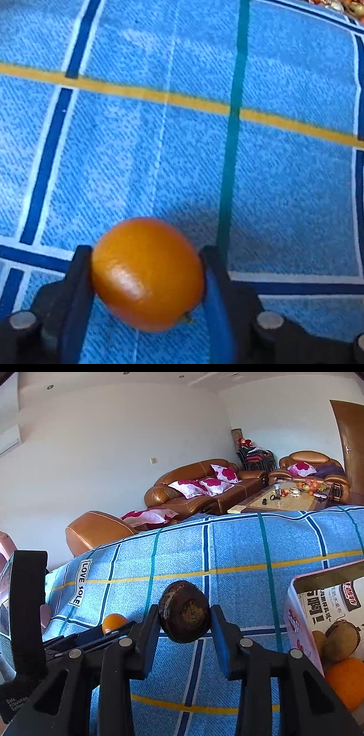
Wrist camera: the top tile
### Determine whether the orange located at (148, 274) is narrower than 50mm. (yes/no)
yes

### Of the blue checked cloth located at (156, 134) and the orange located at (148, 274), which is a longer way from the camera?
blue checked cloth

